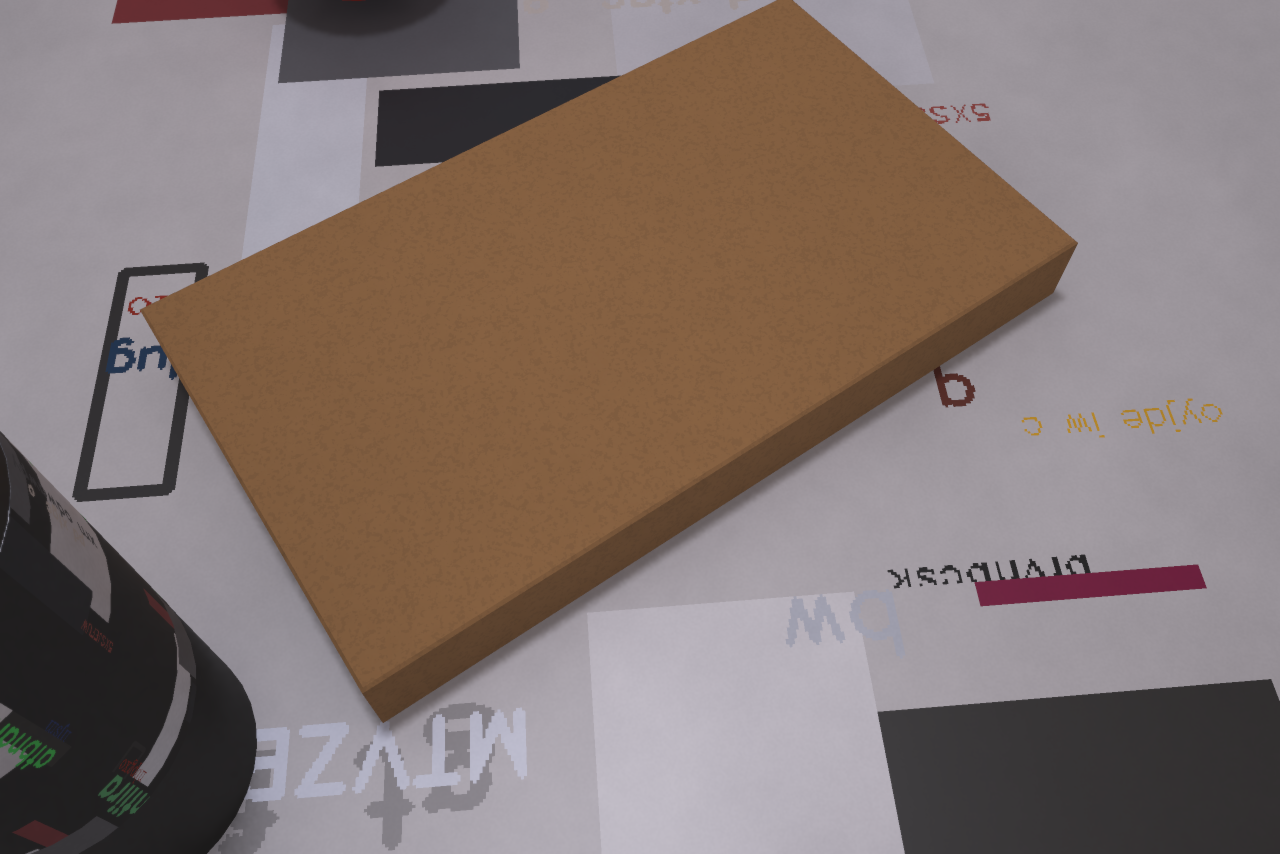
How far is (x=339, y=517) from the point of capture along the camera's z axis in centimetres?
25.7

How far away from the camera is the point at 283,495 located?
0.260m

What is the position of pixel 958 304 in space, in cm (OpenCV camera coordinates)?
(8.2, -3.2, 28.8)

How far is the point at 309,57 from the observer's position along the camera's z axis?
1.221 ft

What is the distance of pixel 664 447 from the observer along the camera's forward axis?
0.874ft

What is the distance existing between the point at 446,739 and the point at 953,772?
115 mm

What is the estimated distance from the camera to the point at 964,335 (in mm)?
299

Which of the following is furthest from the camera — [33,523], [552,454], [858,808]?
[552,454]

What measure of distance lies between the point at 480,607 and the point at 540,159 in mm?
135

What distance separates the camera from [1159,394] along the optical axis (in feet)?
0.987

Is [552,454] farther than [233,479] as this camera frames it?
No

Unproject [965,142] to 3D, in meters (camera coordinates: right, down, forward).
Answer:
(0.102, -0.089, 0.350)

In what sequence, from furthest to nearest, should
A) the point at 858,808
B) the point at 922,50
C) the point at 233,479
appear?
the point at 922,50 → the point at 233,479 → the point at 858,808

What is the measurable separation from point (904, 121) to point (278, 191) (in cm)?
18.9

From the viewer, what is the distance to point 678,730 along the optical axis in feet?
0.835

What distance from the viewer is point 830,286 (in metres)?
0.291

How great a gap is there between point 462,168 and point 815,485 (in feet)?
0.434

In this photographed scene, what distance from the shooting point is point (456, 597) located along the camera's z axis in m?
0.247

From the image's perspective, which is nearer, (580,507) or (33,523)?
(33,523)

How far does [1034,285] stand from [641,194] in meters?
0.110

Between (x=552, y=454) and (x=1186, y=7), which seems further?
(x=1186, y=7)

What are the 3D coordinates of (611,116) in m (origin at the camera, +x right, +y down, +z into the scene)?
(-0.008, -0.090, 0.324)

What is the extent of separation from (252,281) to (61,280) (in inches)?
2.87
